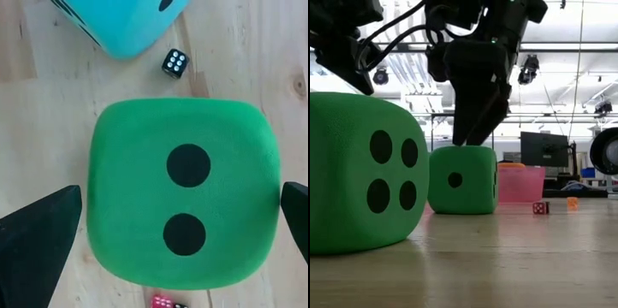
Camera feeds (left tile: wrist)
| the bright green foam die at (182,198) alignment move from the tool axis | 0.003 m to the left, 0.001 m up |
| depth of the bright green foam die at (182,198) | 0.108 m |
